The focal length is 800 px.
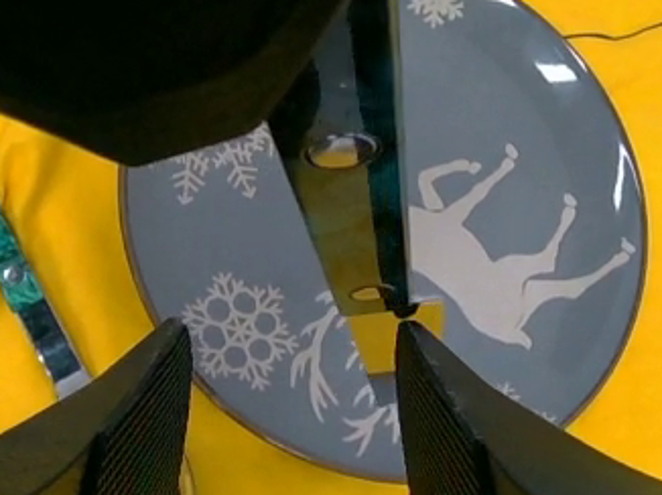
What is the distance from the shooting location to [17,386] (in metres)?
0.264

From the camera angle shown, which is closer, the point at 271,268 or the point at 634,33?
the point at 271,268

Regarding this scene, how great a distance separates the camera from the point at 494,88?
340mm

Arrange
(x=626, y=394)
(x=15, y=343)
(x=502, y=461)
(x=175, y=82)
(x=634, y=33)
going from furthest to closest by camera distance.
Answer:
(x=634, y=33), (x=626, y=394), (x=15, y=343), (x=502, y=461), (x=175, y=82)

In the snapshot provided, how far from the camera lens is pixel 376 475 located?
0.278 metres

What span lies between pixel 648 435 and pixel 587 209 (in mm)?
94

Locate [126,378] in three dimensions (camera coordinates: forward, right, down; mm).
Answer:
(114, -30, 19)

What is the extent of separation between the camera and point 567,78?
34.4cm

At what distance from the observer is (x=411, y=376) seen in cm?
13.8

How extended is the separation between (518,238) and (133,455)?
250 mm

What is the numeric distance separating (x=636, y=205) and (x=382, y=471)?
15.6 centimetres

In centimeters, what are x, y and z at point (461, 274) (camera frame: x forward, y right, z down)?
(31.8, 5.2, 1.1)

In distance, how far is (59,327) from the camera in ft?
0.883

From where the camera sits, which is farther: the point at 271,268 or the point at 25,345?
the point at 271,268

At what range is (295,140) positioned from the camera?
0.307 feet

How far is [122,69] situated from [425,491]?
3.67 inches

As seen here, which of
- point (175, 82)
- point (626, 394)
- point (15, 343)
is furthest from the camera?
point (626, 394)

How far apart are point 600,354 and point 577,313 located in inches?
0.71

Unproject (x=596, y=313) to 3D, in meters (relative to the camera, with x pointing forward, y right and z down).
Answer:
(0.321, 0.106, 0.026)

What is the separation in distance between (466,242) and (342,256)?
0.679 ft

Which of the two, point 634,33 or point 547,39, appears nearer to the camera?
point 547,39

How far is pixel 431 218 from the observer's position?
322 millimetres

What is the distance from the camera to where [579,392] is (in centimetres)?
30.7
